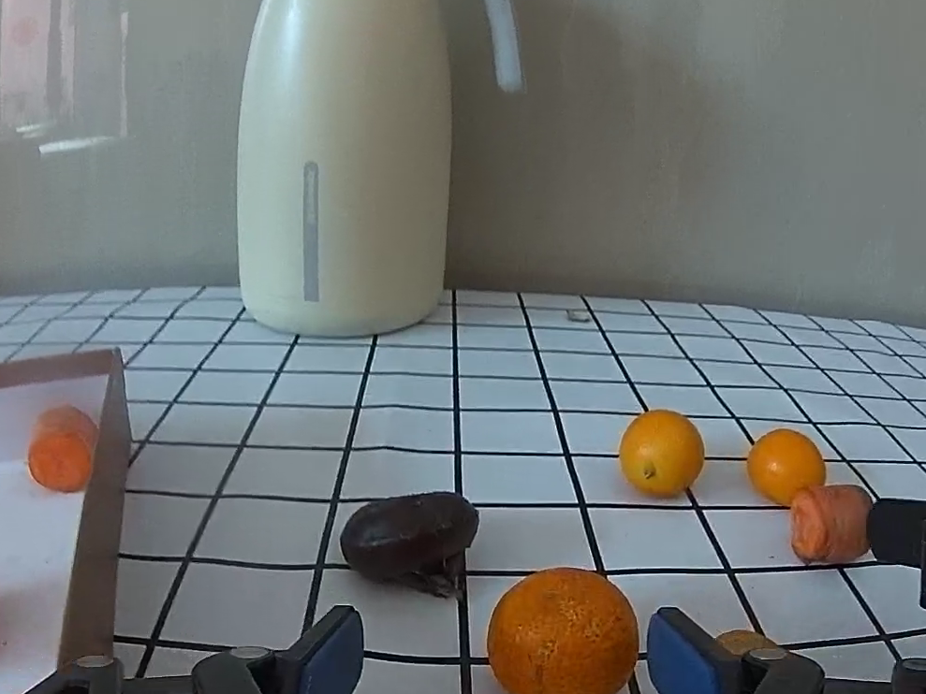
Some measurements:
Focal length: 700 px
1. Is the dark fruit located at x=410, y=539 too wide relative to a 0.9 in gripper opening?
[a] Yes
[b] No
[a]
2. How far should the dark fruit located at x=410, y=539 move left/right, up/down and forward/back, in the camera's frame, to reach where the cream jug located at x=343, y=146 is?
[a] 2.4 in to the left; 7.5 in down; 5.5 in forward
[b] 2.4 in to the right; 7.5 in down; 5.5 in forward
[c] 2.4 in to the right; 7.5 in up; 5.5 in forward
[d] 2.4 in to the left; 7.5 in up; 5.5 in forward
[d]
